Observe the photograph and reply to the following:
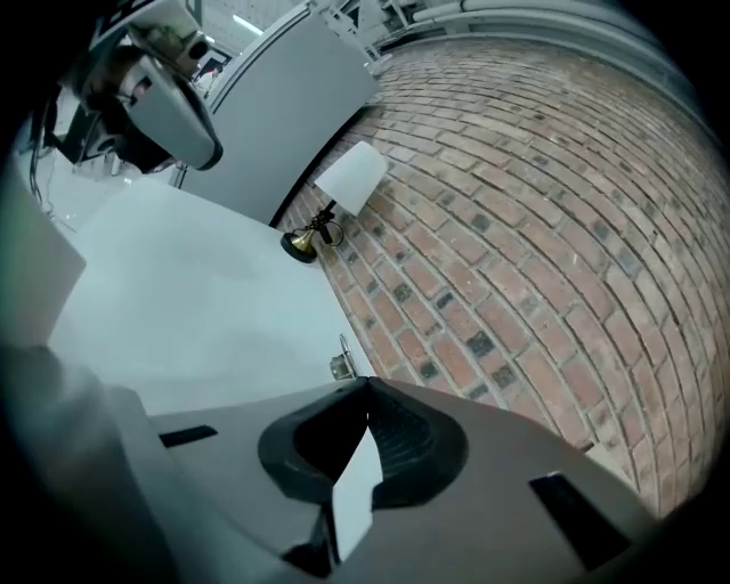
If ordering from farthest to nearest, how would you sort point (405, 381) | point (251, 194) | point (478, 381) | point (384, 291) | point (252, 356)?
point (251, 194)
point (384, 291)
point (405, 381)
point (478, 381)
point (252, 356)

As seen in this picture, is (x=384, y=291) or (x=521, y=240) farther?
(x=384, y=291)

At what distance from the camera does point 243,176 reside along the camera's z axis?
1.944 ft

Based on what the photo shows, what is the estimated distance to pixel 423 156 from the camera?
0.427 metres

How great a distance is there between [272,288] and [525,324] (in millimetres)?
513

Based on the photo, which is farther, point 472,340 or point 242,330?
point 472,340

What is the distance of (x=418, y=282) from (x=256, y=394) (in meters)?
0.368

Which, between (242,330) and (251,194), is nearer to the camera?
(242,330)

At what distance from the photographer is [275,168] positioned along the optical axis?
0.645 m

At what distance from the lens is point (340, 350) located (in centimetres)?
37.0

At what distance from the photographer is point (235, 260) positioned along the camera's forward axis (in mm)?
321

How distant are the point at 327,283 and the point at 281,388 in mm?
366

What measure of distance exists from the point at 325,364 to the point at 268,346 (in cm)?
11.3

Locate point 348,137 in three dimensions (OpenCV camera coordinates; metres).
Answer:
(-0.094, -0.776, 0.694)

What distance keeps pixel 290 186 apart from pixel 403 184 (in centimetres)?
61.3

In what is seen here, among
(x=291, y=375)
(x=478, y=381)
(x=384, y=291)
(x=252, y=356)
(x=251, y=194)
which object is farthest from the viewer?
(x=251, y=194)

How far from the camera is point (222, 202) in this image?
0.620 m

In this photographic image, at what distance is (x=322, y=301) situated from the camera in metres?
0.454

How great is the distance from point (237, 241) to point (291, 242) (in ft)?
0.554

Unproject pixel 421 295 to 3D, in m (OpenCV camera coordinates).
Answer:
(0.121, 0.010, 0.375)

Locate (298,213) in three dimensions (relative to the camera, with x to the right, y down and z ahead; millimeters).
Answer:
(-353, -398, 805)

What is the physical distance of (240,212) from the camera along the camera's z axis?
70.5 centimetres

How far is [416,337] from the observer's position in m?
0.365
